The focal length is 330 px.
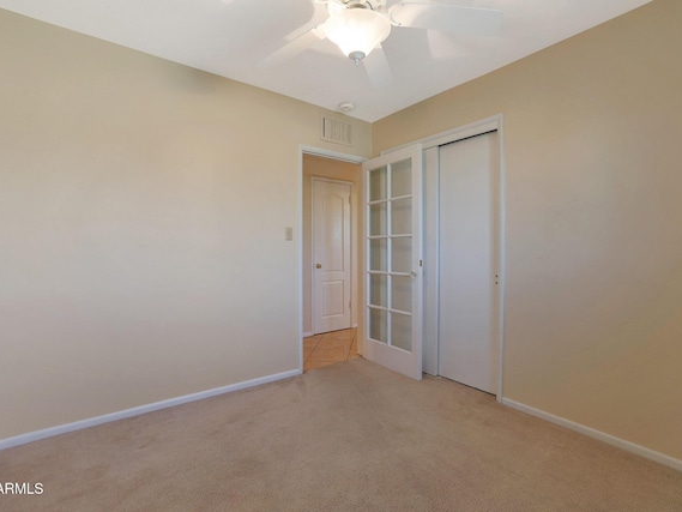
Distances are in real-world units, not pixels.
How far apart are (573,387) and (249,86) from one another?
3.16 metres

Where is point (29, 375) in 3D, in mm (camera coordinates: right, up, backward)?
(-1809, -696, -1929)

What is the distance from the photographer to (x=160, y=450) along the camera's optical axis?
6.11ft

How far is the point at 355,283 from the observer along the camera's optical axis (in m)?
4.85

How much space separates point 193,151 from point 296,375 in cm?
203

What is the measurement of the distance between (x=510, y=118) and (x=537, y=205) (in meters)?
0.67

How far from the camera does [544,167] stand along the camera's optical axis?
2.21 meters

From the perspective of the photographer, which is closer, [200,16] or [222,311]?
[200,16]

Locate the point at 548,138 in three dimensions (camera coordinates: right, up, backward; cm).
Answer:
(136, 77, -219)

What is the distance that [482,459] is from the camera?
1780 mm

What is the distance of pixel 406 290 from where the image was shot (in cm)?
308

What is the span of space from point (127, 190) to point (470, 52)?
8.01 ft

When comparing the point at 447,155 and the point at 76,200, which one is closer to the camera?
the point at 76,200

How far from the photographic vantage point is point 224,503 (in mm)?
1480

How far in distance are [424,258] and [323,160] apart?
2113mm

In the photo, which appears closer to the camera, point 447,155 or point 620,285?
point 620,285

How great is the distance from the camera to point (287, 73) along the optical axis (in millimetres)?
2500

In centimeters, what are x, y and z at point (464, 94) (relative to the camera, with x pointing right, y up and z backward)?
(98, 128, -264)

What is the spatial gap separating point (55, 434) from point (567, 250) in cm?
333

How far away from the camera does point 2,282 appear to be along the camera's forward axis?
1.85m

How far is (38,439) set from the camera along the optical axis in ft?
6.37
